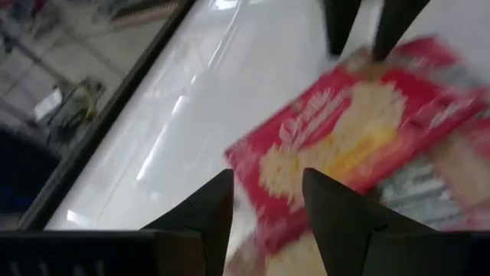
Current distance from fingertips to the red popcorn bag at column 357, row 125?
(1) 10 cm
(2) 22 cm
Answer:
(1)
